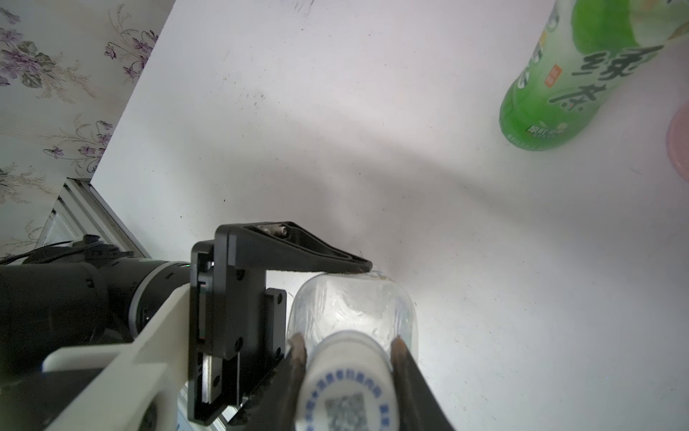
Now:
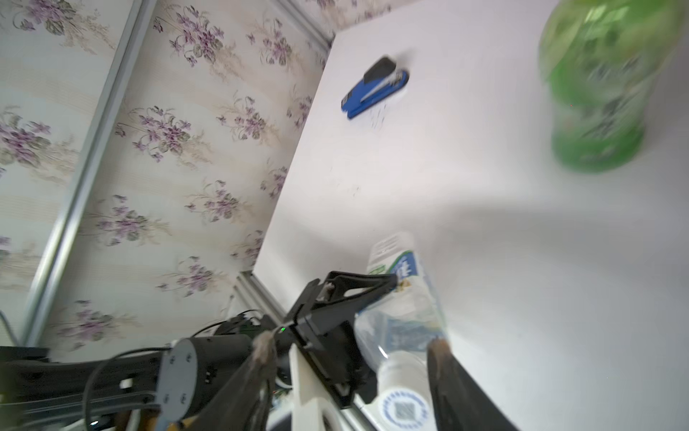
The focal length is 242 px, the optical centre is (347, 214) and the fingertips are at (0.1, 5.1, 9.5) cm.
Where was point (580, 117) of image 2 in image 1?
[576, 69]
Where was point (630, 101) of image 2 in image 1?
[644, 64]
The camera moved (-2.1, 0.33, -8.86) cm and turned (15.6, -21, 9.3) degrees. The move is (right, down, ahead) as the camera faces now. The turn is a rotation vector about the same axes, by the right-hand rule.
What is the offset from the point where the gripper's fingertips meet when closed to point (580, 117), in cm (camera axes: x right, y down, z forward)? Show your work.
Match in image 1: (576, 69)
Lens distortion: small
Corrected for the turn = (576, 69) rotated by (-15.6, 21, -9.3) degrees = (724, 45)
Parallax in x = 724 − 580 = 144 px
Pixels from centre = 724 − 347 = 377 px
Depth = (focal length × move right − pixels from centre × move ahead) / parallax = (242 × (-2.1) − 377 × (-8.86)) / 144 = (-508.2 − (-3340.22)) / 144 = 2832.02 / 144 = 19.7 cm
Right of the camera ≈ 19.1 cm
Down from the camera ≈ -7.4 cm
Offset = (right, down, depth) − fingertips = (19.1, -7.4, 19.7) − (0.1, 5.1, 9.5) = (19.0, -12.5, 10.2) cm
Would closing now pinch that exact spot? no
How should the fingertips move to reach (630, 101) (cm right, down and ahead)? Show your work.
Match in image 1: (644, 64)
Lens distortion: small
Corrected for the turn = (644, 64) rotated by (-15.6, 21, -9.3) degrees = (865, -5)
Parallax in x = 865 − 630 = 235 px
Pixels from centre = 865 − 347 = 518 px
Depth = (focal length × move right − pixels from centre × move ahead) / parallax = (242 × (-2.1) − 518 × (-8.86)) / 235 = (-508.2 − (-4589.48)) / 235 = 4081.28 / 235 = 17.4 cm
Right of the camera ≈ 20.5 cm
Down from the camera ≈ -7.6 cm
Offset = (right, down, depth) − fingertips = (20.5, -7.6, 17.4) − (0.1, 5.1, 9.5) = (20.4, -12.7, 7.9) cm
Would closing now pinch that exact spot? no
